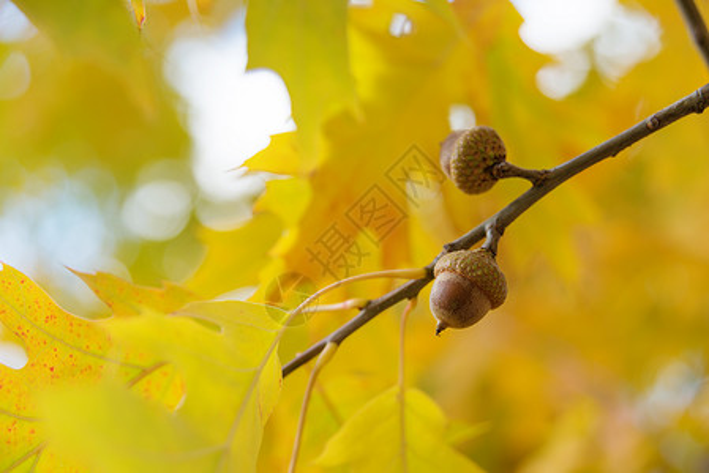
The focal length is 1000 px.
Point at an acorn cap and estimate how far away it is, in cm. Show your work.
Position in the image: (477, 271)
Endpoints: (446, 254), (506, 290)
Span in the image = sqrt((506 - 446)^2 + (290 - 254)^2) = 70 px
Physical span: about 1.4 cm
Depth = focal length * physical span / span in the image = 1000 * 1.4 / 70 = 20.0 cm
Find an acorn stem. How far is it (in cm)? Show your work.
Position in the image: (520, 172)
Endpoints: (491, 169), (547, 175)
Span in the image = sqrt((547 - 491)^2 + (175 - 169)^2) = 56 px
Physical span: about 1.2 cm
Depth = focal length * physical span / span in the image = 1000 * 1.2 / 56 = 21.4 cm
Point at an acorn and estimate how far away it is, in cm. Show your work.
Position in the image: (466, 287)
Endpoints: (436, 333), (490, 253)
Span in the image = sqrt((490 - 436)^2 + (333 - 253)^2) = 97 px
Physical span: about 1.9 cm
Depth = focal length * physical span / span in the image = 1000 * 1.9 / 97 = 19.6 cm
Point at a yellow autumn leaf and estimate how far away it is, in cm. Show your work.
Position in the image: (136, 295)
Endpoints: (73, 271), (196, 300)
Span in the image = sqrt((196 - 73)^2 + (300 - 271)^2) = 126 px
Physical span: about 2.9 cm
Depth = focal length * physical span / span in the image = 1000 * 2.9 / 126 = 23.0 cm
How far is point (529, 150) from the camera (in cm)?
28.9
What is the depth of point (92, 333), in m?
0.215
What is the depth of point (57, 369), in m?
0.212
